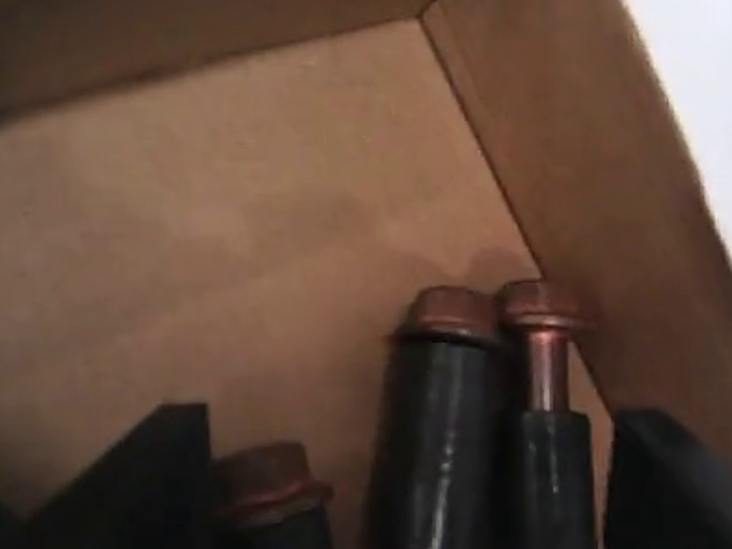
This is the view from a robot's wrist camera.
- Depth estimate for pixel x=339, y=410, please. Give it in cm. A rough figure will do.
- It's 16 centimeters away.
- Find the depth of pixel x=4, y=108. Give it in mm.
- It's about 140 millimeters away.
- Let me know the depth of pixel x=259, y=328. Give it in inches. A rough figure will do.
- The depth is 6 inches.
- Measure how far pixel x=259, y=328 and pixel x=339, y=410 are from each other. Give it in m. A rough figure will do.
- 0.02 meters or so.
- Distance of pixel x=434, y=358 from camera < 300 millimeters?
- yes
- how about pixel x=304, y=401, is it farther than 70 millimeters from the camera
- yes
